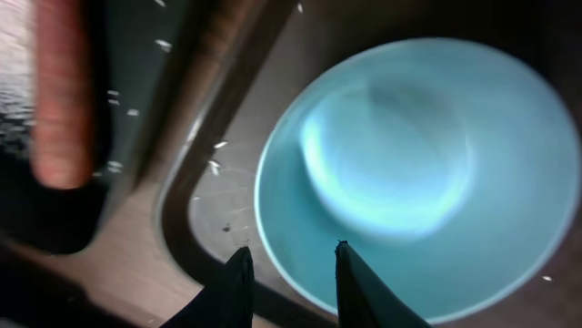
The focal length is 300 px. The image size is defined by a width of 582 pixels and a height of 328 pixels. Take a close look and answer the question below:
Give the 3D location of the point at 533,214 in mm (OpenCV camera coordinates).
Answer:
(101, 21, 120)

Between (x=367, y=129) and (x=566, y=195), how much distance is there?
0.082 m

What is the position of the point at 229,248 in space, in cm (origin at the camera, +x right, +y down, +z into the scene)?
(-3.6, 5.3, 18.2)

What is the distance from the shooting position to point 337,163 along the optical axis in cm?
15.9

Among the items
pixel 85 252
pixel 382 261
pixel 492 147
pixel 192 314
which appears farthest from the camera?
pixel 85 252

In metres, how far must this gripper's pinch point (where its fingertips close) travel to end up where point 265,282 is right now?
0.103

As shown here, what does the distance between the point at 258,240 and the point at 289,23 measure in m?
0.122

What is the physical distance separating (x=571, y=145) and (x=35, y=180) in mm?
256

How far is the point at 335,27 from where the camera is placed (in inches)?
5.50

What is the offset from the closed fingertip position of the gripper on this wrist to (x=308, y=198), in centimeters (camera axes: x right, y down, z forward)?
(1.1, -1.5, 6.7)

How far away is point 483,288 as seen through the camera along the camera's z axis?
0.415 feet

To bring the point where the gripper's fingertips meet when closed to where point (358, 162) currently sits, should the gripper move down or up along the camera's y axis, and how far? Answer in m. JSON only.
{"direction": "up", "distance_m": 0.035}

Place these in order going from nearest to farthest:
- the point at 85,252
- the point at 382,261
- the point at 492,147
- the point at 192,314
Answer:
the point at 192,314
the point at 492,147
the point at 382,261
the point at 85,252

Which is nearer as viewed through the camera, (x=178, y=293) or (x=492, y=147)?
(x=492, y=147)

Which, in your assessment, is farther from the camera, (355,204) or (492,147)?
(355,204)

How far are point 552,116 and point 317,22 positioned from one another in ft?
0.329

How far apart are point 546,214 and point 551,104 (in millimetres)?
45

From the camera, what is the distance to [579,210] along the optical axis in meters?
0.160

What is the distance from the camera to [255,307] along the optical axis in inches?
7.42

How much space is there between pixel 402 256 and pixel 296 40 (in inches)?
4.94

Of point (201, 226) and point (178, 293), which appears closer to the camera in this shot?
point (201, 226)

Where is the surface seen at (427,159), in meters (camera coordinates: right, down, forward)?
(0.074, -0.001, 0.155)

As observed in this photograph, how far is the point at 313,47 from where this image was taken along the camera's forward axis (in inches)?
5.63

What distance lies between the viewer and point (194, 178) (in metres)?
0.166

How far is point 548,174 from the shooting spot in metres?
0.113

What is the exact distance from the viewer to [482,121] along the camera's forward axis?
0.130 metres

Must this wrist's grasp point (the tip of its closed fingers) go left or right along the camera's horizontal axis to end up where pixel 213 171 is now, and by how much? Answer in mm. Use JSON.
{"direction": "left", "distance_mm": 42}
